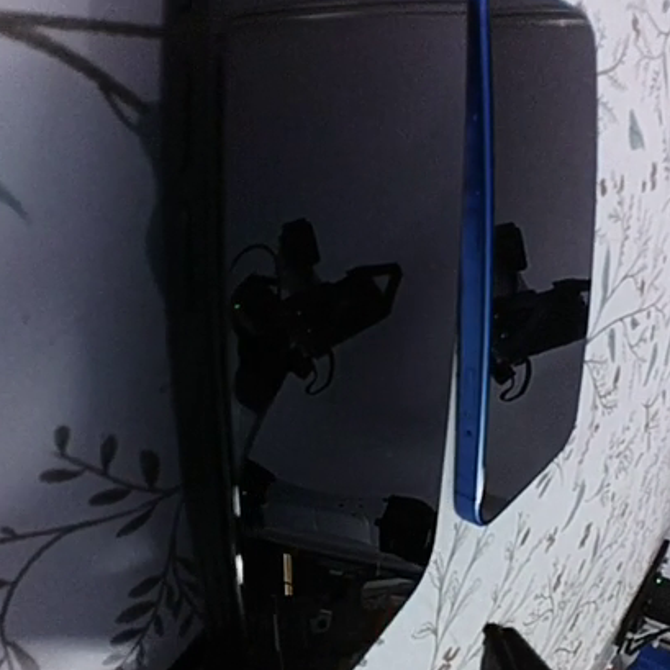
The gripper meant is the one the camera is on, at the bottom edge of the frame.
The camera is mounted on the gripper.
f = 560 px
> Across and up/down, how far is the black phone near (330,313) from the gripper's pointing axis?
5 mm left, then 58 mm up
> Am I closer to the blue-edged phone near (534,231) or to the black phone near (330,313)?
the black phone
